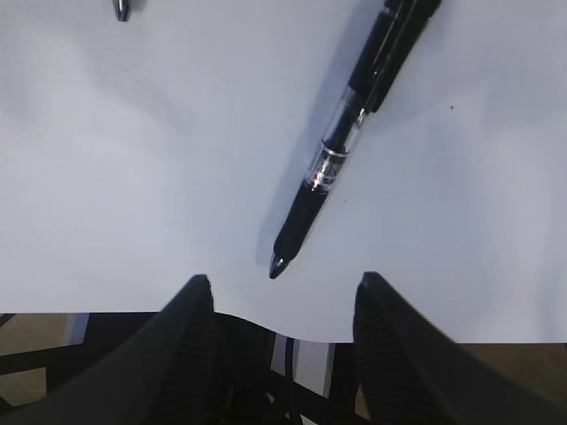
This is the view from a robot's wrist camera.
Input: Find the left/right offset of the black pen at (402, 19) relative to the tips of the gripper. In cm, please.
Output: 3.9 cm to the right.
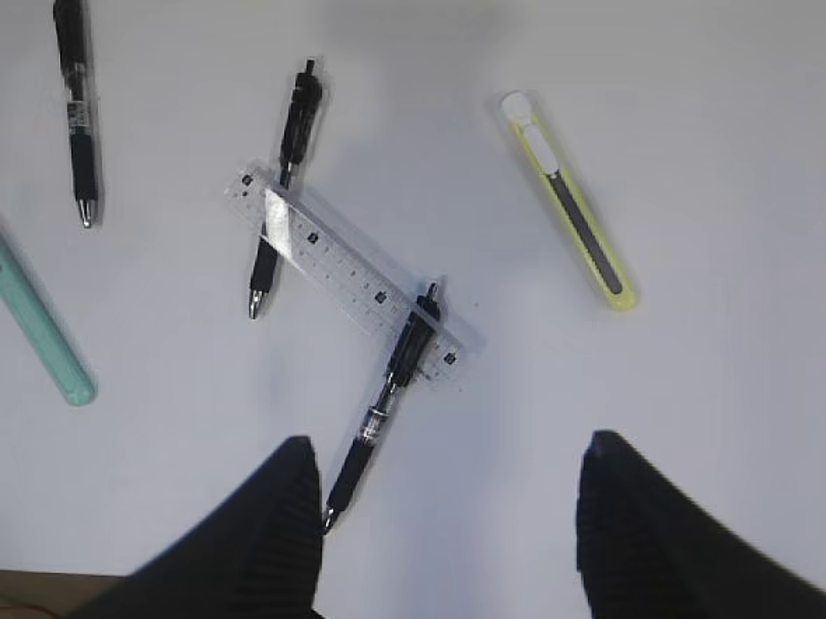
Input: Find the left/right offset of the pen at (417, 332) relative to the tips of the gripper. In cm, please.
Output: 1.0 cm to the left.
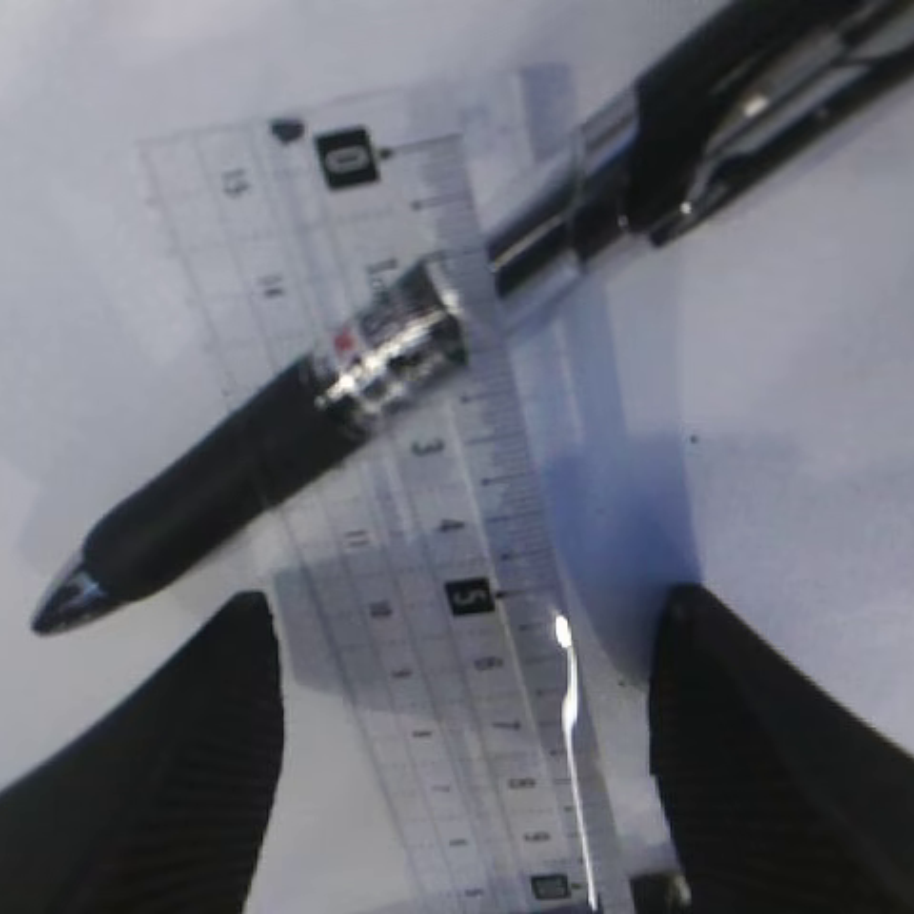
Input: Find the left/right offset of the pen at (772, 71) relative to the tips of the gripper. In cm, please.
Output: 2.6 cm to the right.
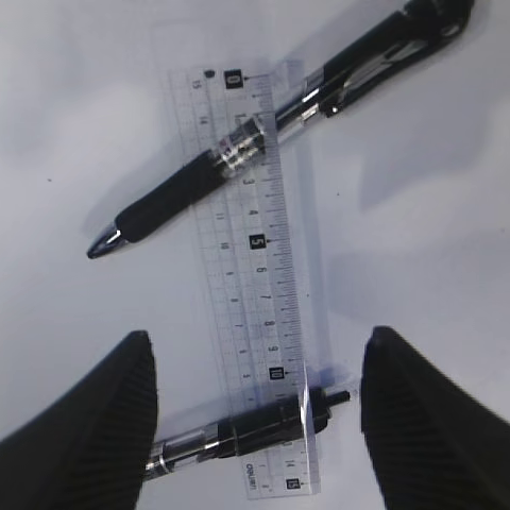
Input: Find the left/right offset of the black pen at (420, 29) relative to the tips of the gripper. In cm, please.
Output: 4.6 cm to the right.
